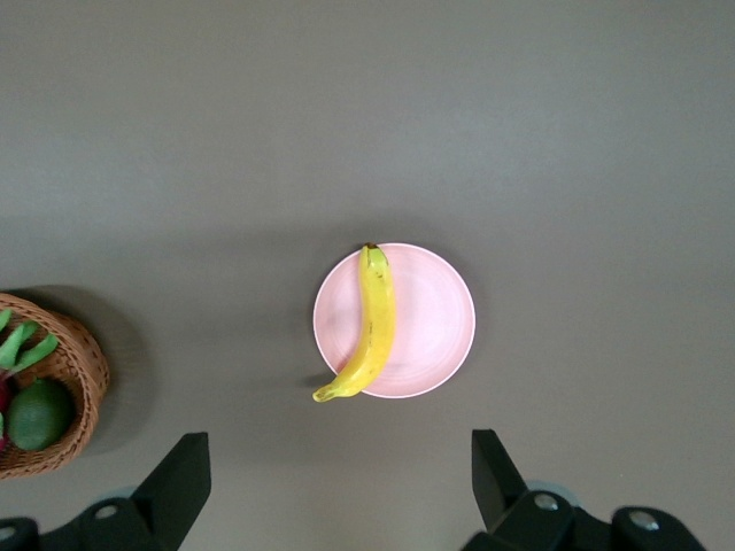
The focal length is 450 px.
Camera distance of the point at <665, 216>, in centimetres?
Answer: Approx. 51.6 cm.
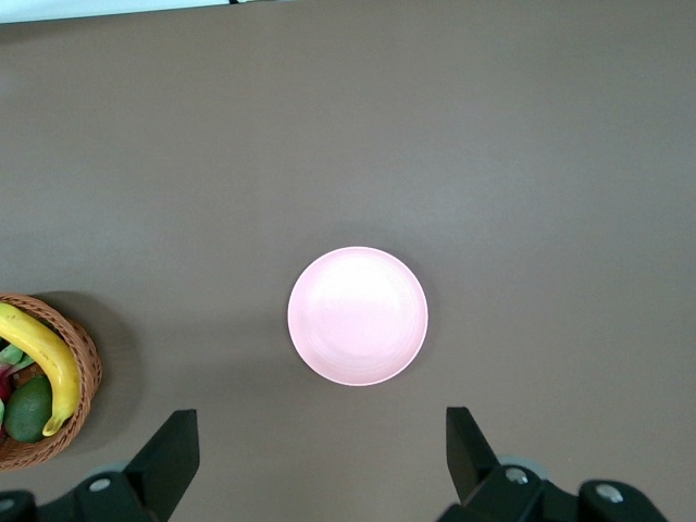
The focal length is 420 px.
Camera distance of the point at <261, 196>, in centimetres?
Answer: Approx. 61.3 cm.
